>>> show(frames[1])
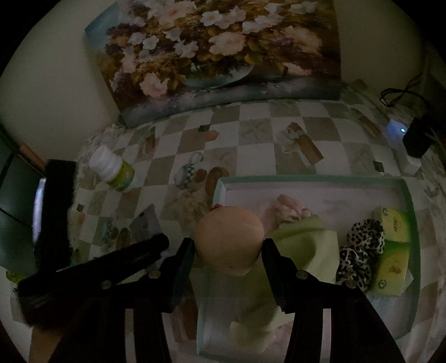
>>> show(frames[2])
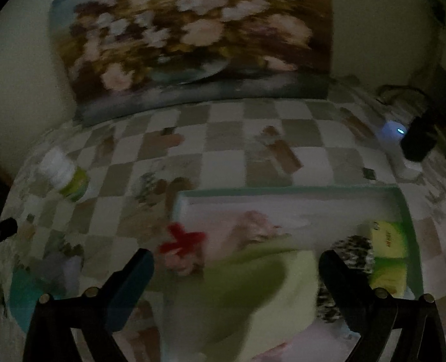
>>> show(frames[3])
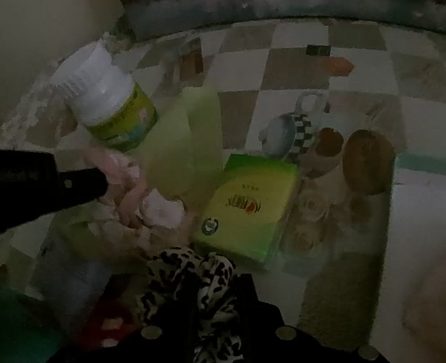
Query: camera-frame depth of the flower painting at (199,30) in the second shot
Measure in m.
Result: around 0.293 m
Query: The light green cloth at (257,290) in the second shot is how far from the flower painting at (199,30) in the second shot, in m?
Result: around 0.409 m
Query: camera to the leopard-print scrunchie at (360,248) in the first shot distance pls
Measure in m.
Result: around 0.139 m
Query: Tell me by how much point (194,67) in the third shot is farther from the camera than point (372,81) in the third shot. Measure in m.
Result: around 0.092 m
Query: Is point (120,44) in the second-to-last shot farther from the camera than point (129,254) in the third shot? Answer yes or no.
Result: yes
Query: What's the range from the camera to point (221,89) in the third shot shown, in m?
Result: around 0.261 m
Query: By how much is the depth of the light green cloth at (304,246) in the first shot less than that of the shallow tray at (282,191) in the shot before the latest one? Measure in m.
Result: 0.089 m
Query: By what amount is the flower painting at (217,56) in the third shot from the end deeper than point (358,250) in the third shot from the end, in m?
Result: around 0.144 m
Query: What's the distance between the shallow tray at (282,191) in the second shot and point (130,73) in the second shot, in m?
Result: around 0.390 m
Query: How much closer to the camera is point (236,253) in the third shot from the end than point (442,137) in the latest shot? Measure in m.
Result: 0.050 m
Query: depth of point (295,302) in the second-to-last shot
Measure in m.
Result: around 0.146 m
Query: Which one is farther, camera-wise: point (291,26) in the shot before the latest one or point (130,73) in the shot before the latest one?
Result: point (130,73) in the shot before the latest one
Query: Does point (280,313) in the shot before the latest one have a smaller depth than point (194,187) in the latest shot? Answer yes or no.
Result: yes
